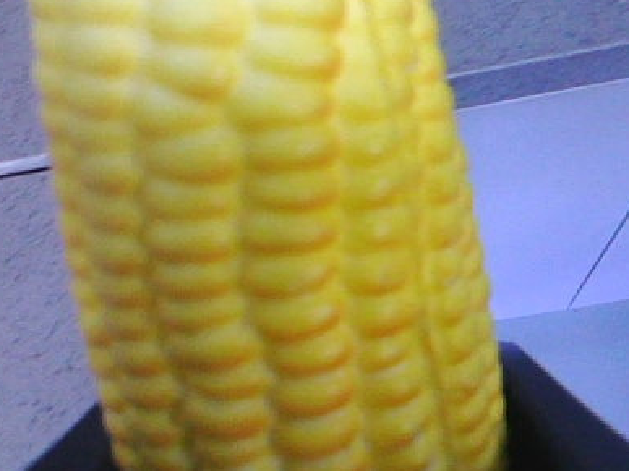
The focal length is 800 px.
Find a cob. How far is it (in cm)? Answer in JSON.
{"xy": [263, 190], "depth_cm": 7.5}
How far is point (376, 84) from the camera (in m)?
0.08
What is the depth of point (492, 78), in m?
0.48
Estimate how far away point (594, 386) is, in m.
1.19
